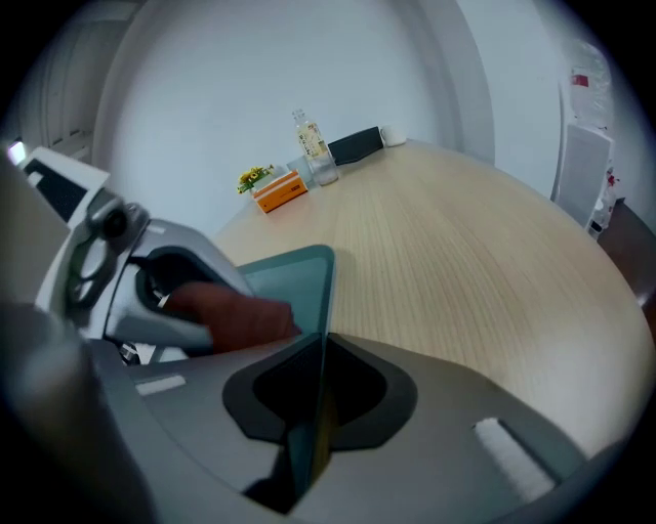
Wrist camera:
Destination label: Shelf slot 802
1. What's the camera's distance to the point near (291, 275)? Reply in plain English.
About 7.1 in from the camera.
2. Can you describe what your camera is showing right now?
I see a light wood-grain table with a rounded edge against a pale wall, seen through a wide fisheye lens. A few things stand at the far side, including a clear bottle, an orange box and some yellow flowers. A grey and black gripper fills the near part of the view, with something reddish-brown on its left side.
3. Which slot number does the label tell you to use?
The label says to use shelf slot 802.
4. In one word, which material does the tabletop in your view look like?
Wood
5. Which is the far one, point (212, 168) or point (209, 145)? Reply in plain English.
Point (212, 168) is more distant.
6. how far away is point (436, 177) from the camera in this shot
Reply in plain English.
Estimated at 8.8 in.
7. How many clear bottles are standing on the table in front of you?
Just one.
8. Is point (410, 209) more remote from the camera than point (453, 318)?
yes
